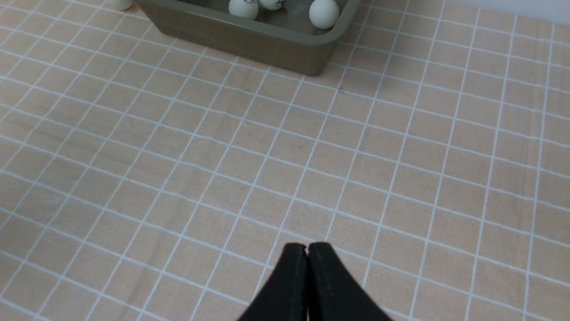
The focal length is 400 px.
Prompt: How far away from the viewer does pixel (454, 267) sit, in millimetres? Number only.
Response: 392

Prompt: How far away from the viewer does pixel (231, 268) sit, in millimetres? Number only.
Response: 403

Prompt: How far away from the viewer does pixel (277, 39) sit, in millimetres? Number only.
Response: 436

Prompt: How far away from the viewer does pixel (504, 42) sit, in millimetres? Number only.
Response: 527

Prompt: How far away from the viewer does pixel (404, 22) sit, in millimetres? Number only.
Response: 553

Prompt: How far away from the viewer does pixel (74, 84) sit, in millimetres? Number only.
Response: 531

